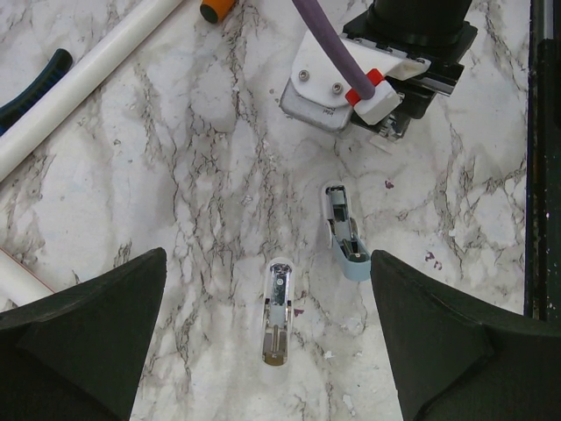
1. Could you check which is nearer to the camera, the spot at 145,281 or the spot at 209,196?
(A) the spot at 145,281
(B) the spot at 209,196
(A) the spot at 145,281
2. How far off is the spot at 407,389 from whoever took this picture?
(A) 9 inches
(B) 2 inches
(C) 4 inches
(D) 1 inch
(C) 4 inches
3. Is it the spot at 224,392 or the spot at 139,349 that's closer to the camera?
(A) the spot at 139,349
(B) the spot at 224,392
(A) the spot at 139,349
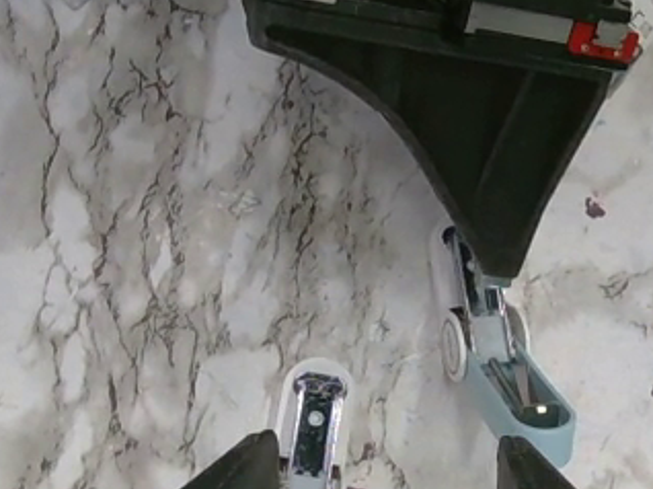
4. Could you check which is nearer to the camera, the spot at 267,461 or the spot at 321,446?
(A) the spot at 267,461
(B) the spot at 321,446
(A) the spot at 267,461
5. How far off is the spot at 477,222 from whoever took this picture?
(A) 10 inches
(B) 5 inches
(A) 10 inches
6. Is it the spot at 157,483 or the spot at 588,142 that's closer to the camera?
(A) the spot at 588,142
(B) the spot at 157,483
(B) the spot at 157,483
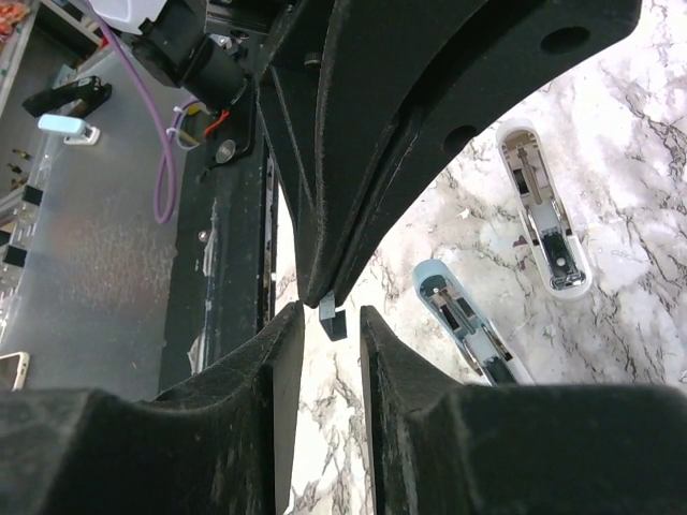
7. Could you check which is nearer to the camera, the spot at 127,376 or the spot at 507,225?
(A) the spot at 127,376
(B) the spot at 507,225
(B) the spot at 507,225
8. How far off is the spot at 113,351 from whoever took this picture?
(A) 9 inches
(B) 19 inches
(B) 19 inches
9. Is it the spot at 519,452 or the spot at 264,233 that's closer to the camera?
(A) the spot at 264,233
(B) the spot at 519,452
(B) the spot at 519,452
